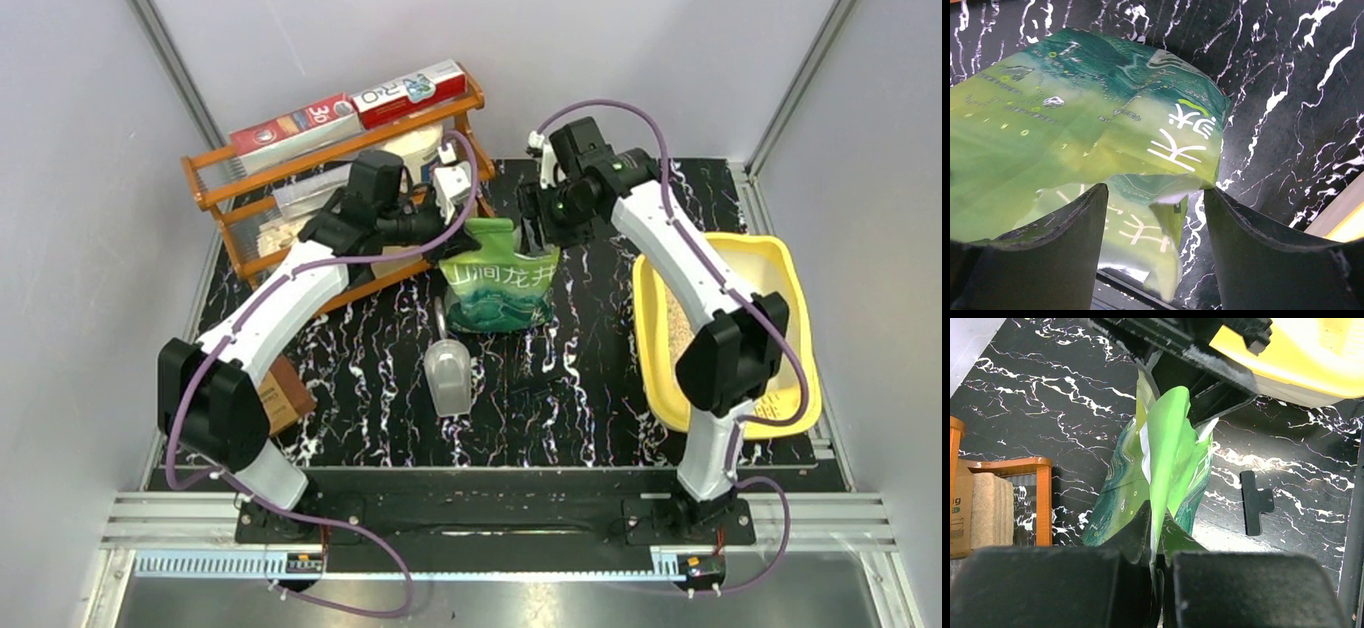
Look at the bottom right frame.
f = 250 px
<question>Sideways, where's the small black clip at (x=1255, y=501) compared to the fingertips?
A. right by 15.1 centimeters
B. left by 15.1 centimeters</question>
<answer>A</answer>
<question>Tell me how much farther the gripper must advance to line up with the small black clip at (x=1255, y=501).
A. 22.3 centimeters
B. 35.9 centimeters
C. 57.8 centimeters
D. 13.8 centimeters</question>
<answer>D</answer>
